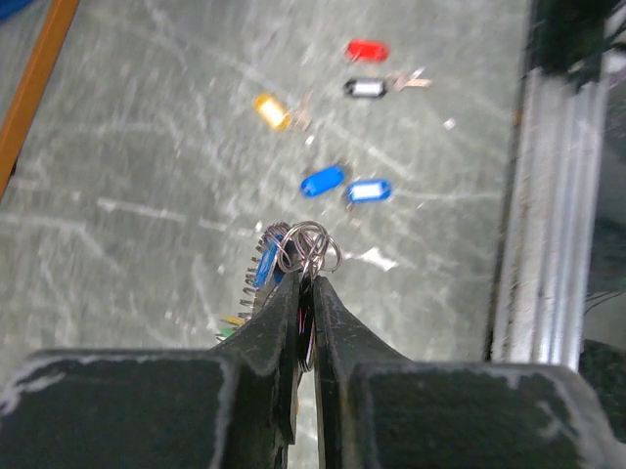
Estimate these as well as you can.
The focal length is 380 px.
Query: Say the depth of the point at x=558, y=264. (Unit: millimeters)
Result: 409 mm.
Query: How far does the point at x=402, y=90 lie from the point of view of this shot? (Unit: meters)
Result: 0.439 m.
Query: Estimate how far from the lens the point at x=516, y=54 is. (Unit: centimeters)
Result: 45.1 cm.
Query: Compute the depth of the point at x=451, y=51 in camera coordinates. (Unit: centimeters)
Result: 44.9 cm.
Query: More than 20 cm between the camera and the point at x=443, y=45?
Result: Yep.
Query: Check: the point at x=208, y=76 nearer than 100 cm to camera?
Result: Yep.
